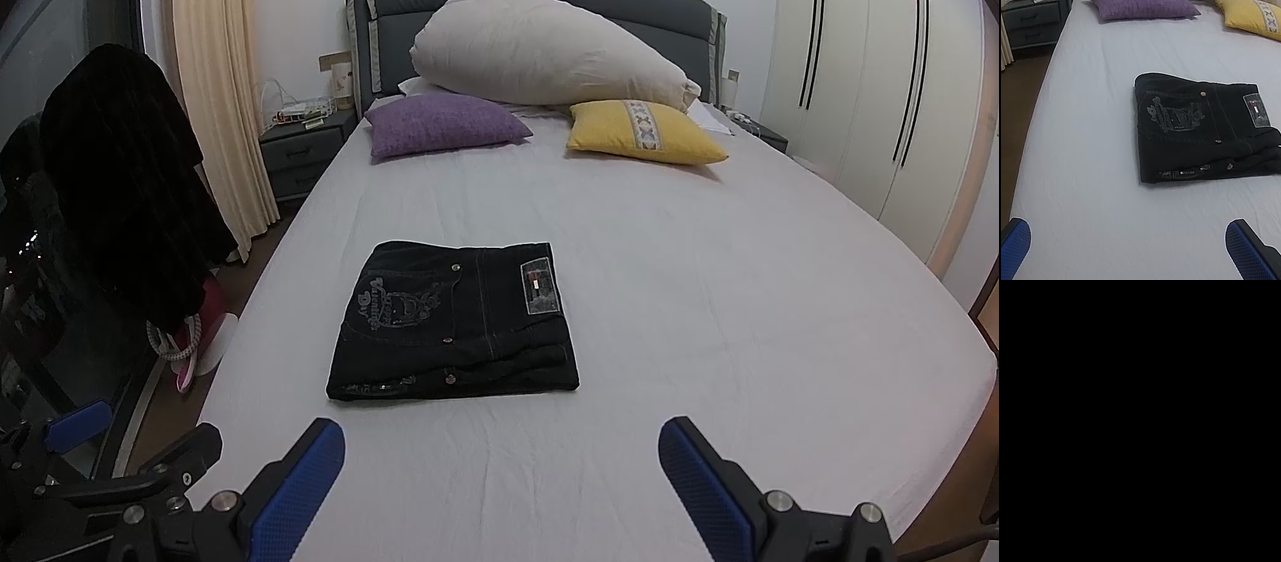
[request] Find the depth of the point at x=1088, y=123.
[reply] approximately 0.36 m
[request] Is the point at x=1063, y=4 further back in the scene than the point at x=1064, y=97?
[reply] yes
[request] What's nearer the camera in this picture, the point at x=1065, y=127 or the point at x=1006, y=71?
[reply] the point at x=1065, y=127
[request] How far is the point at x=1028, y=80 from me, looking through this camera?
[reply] approximately 1.47 m
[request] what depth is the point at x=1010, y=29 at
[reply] approximately 1.45 m
